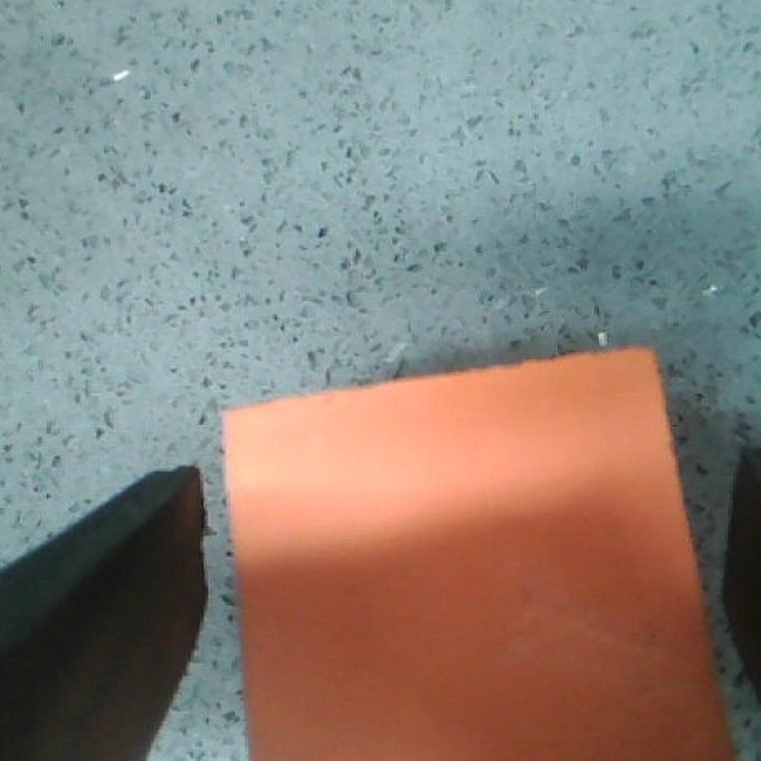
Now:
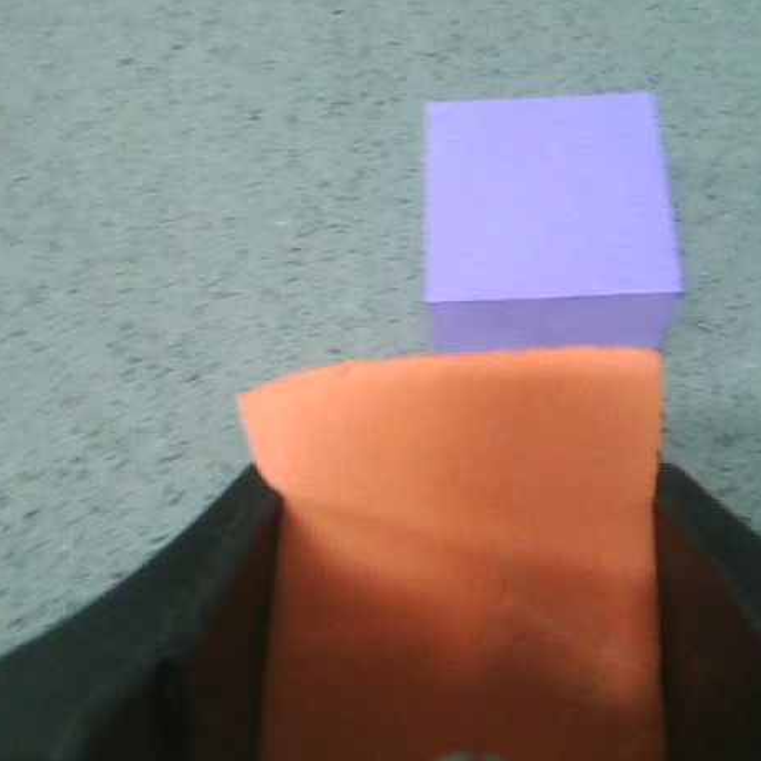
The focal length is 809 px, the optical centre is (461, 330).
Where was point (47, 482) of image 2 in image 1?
out of view
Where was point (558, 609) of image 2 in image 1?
moved
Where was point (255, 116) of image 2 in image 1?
out of view
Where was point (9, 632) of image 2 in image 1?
out of view
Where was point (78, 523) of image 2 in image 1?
out of view
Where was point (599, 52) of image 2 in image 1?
out of view
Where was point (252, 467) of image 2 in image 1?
on the gripper
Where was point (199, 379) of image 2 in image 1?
out of view
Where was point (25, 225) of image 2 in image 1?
out of view
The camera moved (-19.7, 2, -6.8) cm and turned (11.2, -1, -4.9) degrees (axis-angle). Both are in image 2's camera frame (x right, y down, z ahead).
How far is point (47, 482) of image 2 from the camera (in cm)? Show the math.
In image 1: out of view, so can't triangulate
Depth ≈ 23.8 cm
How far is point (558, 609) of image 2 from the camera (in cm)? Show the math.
In image 1: it moved, so can't triangulate
Depth ≈ 10.2 cm
